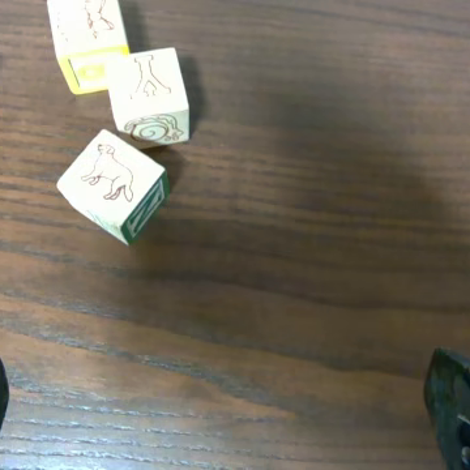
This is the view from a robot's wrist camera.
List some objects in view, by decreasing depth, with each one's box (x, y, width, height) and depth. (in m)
- wooden alphabet block: [47, 0, 82, 94], 0.173 m
- wooden alphabet block: [107, 48, 82, 100], 0.168 m
- wooden alphabet block: [57, 131, 113, 113], 0.158 m

